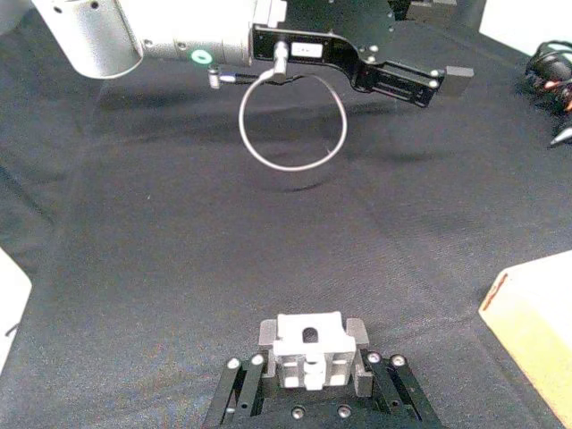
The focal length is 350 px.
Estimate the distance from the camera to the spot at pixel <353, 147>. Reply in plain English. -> I'd say 13.3 inches.
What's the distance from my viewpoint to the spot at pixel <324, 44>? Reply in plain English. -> Depth: 9.2 inches.
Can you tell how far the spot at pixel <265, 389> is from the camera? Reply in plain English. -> Approximately 5.2 inches.
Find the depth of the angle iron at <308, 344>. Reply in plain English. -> The camera is 5.6 inches from the angle iron at <308, 344>.
